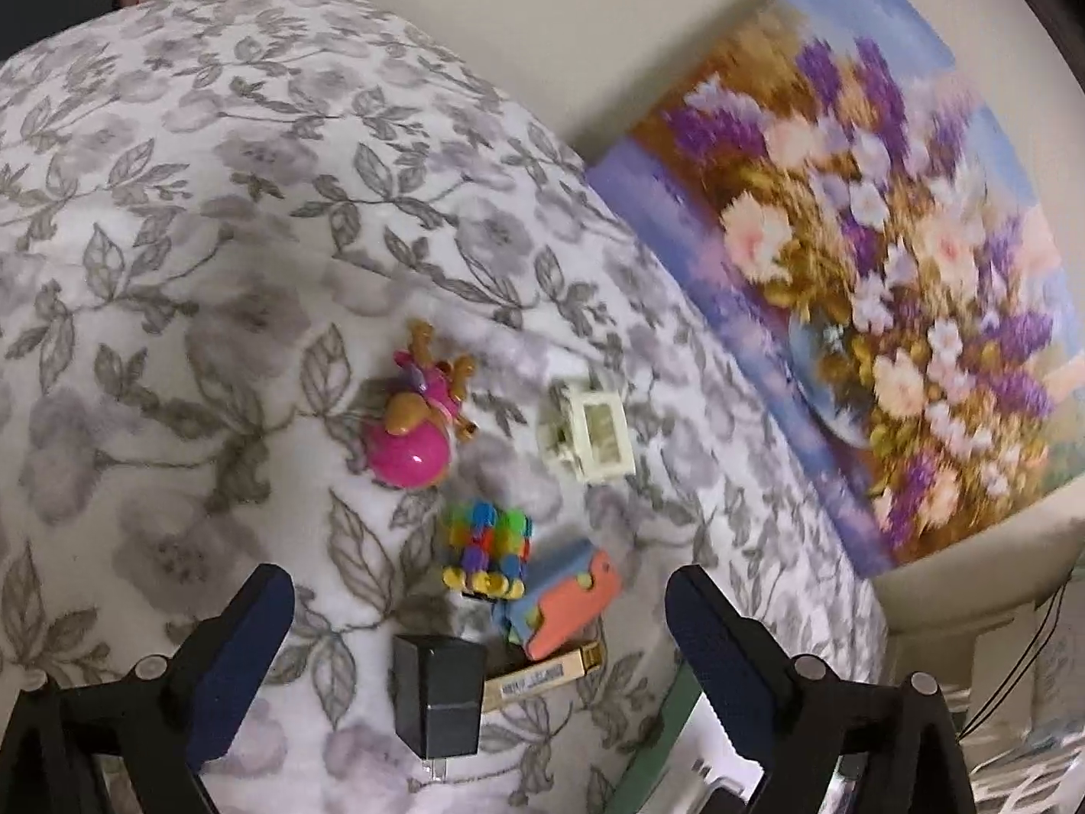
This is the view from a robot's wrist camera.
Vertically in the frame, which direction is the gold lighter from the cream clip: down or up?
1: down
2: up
1
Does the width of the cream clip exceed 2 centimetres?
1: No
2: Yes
2
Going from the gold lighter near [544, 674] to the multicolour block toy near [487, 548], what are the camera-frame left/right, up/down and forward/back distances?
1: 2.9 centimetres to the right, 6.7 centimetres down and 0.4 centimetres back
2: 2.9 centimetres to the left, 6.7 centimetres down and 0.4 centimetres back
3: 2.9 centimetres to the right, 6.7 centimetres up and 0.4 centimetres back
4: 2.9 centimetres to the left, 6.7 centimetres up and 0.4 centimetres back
4
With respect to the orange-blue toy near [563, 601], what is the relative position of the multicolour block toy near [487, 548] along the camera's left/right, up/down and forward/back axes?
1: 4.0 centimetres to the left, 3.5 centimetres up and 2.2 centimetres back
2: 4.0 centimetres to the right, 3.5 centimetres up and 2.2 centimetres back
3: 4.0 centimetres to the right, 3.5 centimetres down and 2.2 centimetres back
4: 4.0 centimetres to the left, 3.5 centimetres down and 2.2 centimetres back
1
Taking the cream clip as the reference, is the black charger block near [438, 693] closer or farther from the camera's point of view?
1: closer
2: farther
1
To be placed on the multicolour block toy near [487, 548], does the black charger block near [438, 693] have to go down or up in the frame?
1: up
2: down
1
